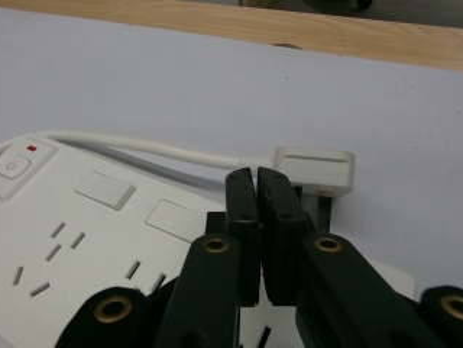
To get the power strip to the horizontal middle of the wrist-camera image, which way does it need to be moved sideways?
Right
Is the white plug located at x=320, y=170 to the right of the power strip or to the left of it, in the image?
Right
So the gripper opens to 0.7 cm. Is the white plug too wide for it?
Yep
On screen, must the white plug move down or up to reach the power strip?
Down
